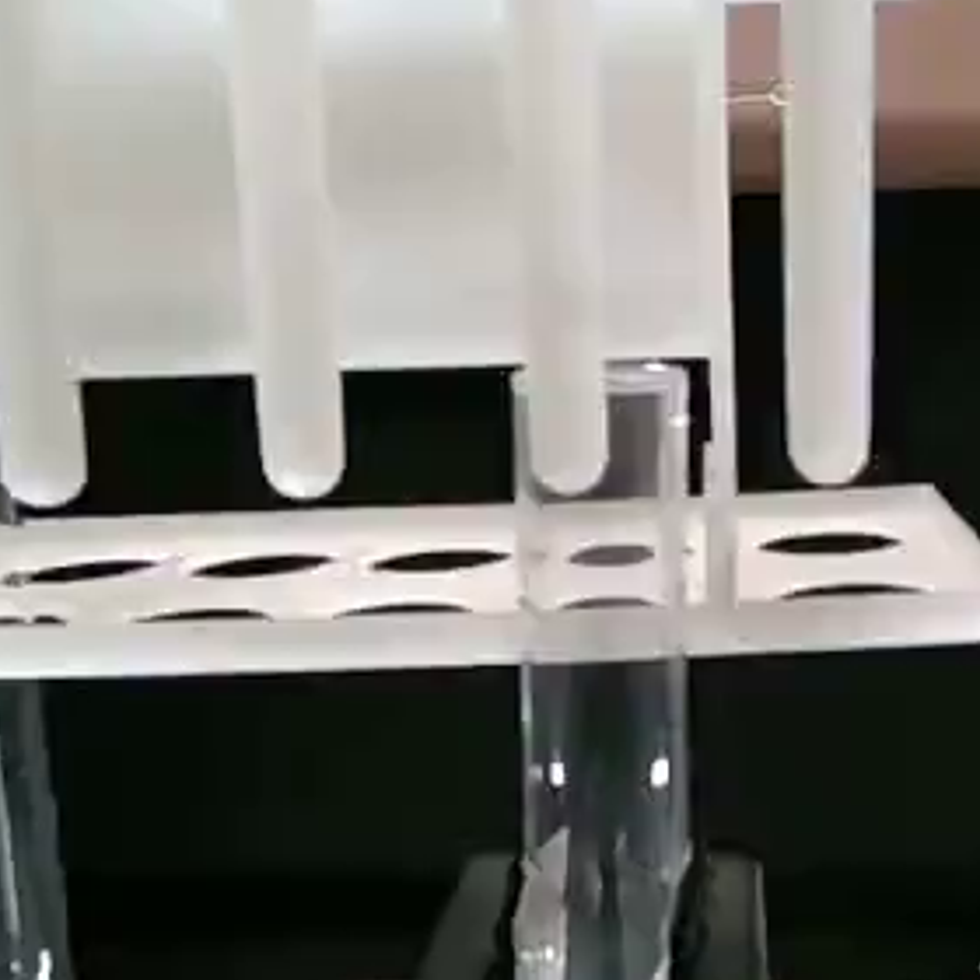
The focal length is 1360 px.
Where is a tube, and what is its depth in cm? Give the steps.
Position in the image: (600, 677)
Edge pixels: (526, 836), (687, 836)
Size in the image = 687 - 526 = 161 px
Physical size: about 1.7 cm
Depth = focal length * physical size / size in the image = 1360 * 1.7 / 161 = 14.4 cm
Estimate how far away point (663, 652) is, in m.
0.143
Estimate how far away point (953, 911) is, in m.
1.478
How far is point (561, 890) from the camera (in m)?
0.142
